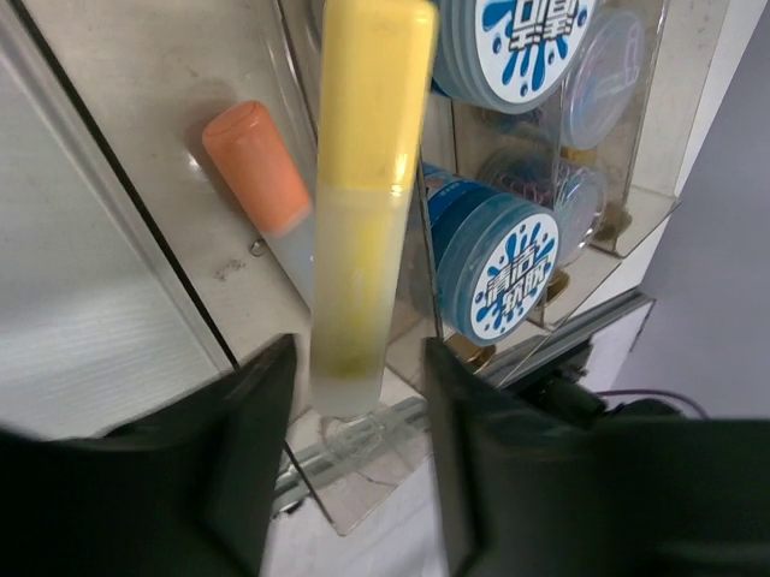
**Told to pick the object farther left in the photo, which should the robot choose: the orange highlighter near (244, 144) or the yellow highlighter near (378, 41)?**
The orange highlighter

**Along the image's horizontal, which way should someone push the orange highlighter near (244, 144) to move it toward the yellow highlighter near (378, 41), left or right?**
Right

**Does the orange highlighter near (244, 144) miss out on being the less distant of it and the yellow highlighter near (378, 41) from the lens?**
Yes

